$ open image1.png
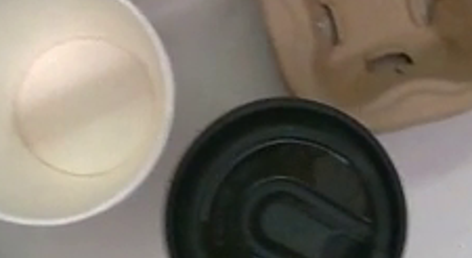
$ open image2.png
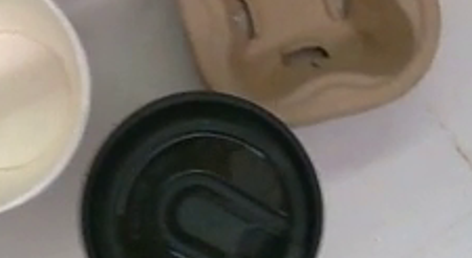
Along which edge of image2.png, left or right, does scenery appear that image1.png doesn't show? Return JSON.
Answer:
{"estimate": "right"}
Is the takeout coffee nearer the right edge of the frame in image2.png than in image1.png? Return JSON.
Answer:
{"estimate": "no"}
